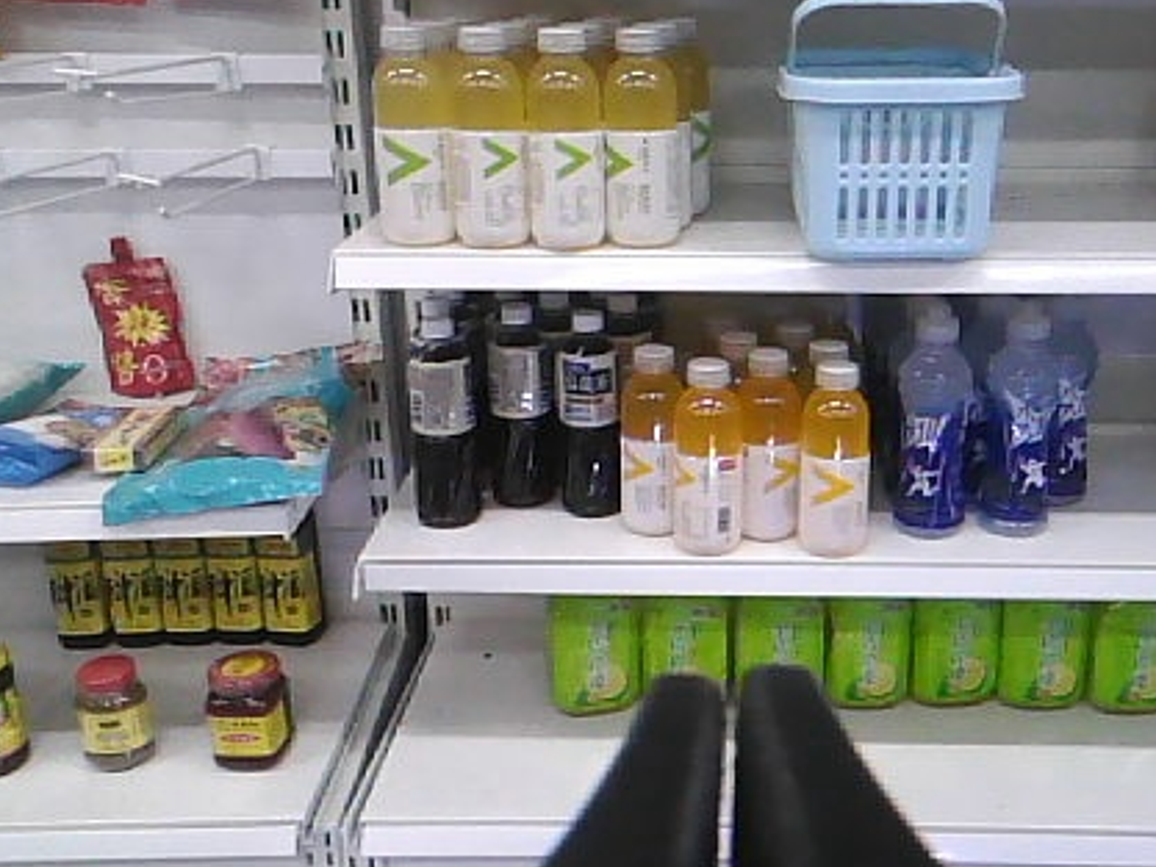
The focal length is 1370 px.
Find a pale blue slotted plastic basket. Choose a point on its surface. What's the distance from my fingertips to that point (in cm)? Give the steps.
Where the fingertips would meet: pixel (734, 767), depth ≈ 12.0 cm
Pale blue slotted plastic basket: pixel (896, 131), depth ≈ 111.1 cm
Ahead = object depth − fingertip depth = 111.1 − 12.0 = 99.1 cm
Right of the fingertips ≈ 13.4 cm
Down from the fingertips ≈ -26.8 cm
Distance = √(ahead² + right² + down²) = √(99.1² + 13.4² + (-26.8)²) = 103.5 cm
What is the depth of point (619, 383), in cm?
135.7
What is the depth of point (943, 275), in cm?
118.3
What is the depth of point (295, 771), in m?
1.398
